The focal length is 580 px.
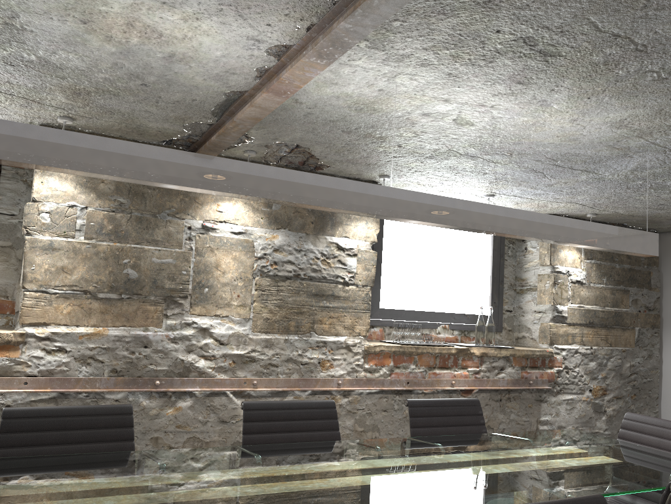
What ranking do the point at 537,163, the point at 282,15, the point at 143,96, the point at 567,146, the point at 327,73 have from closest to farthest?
the point at 282,15
the point at 327,73
the point at 143,96
the point at 567,146
the point at 537,163

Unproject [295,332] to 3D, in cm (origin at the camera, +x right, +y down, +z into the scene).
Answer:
(-25, 50, 359)

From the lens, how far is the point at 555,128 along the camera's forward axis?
264 centimetres

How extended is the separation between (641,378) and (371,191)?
4.00m

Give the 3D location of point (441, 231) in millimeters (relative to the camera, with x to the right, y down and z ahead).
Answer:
(849, -159, 4631)

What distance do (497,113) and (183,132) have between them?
1.59 meters

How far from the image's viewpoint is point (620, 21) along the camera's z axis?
1687 millimetres

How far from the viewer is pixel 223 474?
75.8 inches

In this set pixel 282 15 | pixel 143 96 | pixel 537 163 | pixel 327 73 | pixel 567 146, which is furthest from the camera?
pixel 537 163

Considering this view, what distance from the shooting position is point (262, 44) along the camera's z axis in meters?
1.98

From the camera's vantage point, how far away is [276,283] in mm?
3558

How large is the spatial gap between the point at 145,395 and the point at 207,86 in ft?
5.72

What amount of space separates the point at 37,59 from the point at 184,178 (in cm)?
91

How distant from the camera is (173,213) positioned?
3311 mm

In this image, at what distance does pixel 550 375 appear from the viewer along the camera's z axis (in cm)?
450

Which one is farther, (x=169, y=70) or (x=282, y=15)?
(x=169, y=70)

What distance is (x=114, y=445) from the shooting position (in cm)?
230

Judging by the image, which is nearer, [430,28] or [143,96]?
[430,28]

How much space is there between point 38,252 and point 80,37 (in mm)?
1390

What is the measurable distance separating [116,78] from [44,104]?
62 centimetres

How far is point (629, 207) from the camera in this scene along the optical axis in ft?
14.0

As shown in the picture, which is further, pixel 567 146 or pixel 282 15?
pixel 567 146

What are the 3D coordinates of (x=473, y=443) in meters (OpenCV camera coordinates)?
(0.63, 0.87, 2.63)
